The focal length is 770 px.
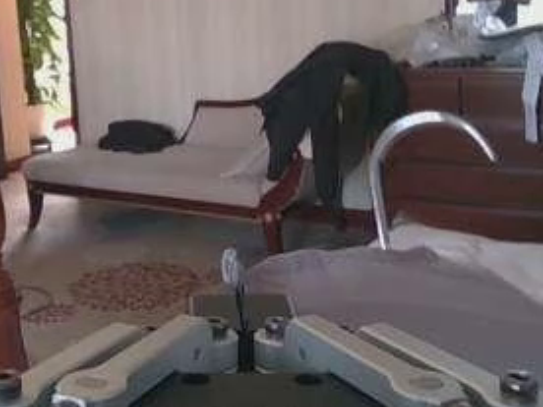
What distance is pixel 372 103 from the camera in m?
3.32

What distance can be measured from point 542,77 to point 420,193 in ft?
2.34

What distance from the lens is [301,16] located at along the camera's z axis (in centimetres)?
400.6

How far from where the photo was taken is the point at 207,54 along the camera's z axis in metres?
4.33

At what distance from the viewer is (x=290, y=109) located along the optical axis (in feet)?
10.63

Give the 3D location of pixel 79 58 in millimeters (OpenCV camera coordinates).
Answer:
(-1222, -926, 4766)

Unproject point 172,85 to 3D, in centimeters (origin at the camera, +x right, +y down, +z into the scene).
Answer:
(-59.0, -70.0, 449.5)

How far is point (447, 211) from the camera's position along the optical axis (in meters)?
3.41

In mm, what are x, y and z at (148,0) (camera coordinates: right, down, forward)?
(-727, -1199, 4431)

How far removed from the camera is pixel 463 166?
3.33 metres

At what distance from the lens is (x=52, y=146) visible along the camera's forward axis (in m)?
6.33

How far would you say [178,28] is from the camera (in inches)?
172.42

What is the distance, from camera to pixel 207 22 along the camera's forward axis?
427.6 centimetres

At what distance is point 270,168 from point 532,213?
42.91 inches

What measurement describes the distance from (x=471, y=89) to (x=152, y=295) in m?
1.57

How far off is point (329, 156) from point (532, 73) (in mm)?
845
